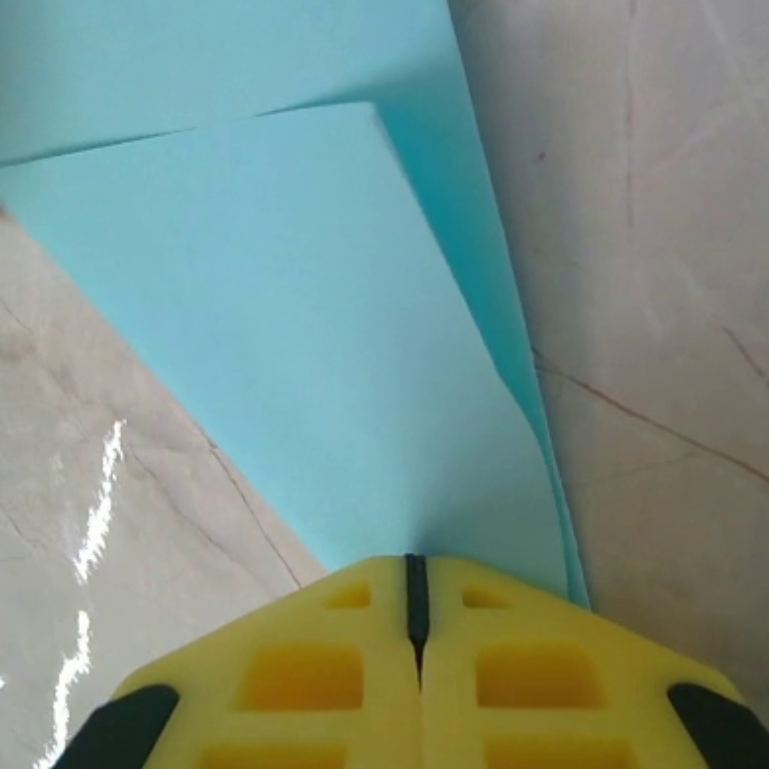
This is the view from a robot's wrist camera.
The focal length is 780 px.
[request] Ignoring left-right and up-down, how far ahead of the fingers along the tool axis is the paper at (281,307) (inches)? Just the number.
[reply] 0.6
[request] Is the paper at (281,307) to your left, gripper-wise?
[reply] Yes.
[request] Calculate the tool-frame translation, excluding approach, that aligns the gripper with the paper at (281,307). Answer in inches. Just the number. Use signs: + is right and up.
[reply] -0.7, 1.3
